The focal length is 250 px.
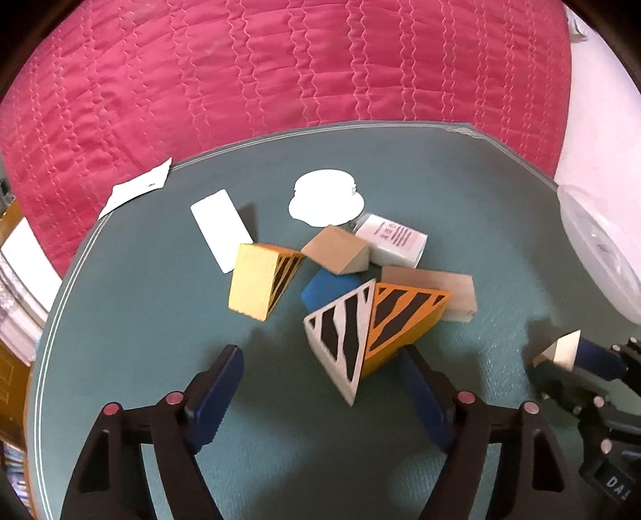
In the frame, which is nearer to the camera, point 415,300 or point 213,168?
point 415,300

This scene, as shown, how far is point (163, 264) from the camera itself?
0.625ft

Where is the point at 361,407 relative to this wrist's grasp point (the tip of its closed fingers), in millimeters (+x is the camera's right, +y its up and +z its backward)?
(20, -28, 22)

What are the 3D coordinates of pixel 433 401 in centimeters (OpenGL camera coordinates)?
(3.8, -4.1, -7.0)

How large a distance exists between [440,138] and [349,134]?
0.16 metres

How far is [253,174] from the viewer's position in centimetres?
27.9

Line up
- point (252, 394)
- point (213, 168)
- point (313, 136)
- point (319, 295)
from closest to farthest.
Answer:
1. point (252, 394)
2. point (319, 295)
3. point (213, 168)
4. point (313, 136)

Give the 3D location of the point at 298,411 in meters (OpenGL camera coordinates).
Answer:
(-0.011, -0.065, -0.110)

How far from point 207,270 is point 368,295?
0.13m

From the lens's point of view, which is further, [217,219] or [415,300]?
[217,219]

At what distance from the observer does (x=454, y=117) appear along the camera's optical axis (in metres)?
0.40

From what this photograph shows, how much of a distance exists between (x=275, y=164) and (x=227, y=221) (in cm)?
15.8

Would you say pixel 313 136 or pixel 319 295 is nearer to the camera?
pixel 319 295

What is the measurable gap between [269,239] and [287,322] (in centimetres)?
8.0

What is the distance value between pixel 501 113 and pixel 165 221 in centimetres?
73.7

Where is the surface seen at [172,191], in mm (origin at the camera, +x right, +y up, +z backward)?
(-211, 127, -288)

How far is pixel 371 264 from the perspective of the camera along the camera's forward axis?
0.17 meters

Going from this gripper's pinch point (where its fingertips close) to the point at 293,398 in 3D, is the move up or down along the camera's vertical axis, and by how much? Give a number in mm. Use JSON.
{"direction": "down", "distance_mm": 25}

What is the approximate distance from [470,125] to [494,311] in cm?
51.3

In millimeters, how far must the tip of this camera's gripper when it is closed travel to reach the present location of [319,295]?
29

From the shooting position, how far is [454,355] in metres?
0.12

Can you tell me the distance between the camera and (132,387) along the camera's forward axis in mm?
118

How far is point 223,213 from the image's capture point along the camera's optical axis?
172mm

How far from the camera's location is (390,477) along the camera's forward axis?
3.31 inches

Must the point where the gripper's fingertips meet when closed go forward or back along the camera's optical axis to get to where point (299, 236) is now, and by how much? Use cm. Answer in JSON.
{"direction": "forward", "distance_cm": 6.2}

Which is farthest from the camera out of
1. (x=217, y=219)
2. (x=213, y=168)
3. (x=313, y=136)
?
(x=313, y=136)

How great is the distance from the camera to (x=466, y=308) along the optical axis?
0.402 ft
